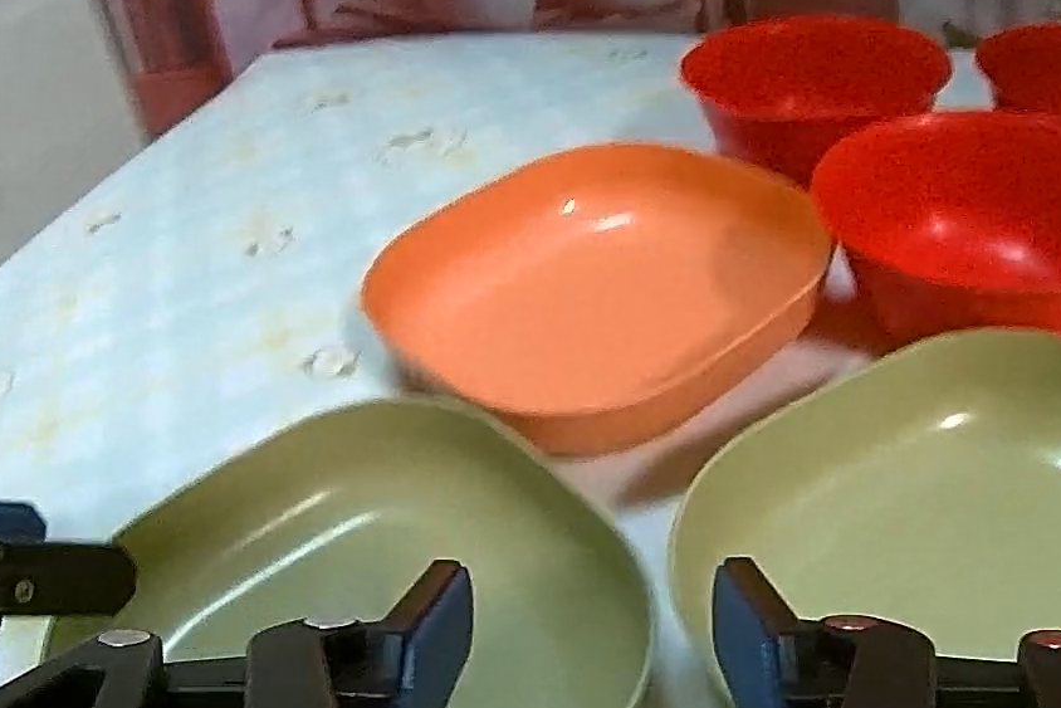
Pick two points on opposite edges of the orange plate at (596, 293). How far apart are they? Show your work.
Physical size ~ 14.7 cm
Edge pixels: (438, 385), (792, 185)
Apparent size = sqrt((792 - 438)**2 + (385 - 185)**2) = 407 px
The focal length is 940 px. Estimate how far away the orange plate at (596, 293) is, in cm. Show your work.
Distance from the camera = focal length * physical size / apparent size = 940 * 14.7 / 407 = 34.0 cm
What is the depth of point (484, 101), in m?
0.543
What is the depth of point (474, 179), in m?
0.460
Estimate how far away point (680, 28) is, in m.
0.690
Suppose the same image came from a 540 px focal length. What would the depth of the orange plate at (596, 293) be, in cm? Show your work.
Distance from the camera = focal length * physical size / apparent size = 540 * 14.7 / 407 = 19.5 cm
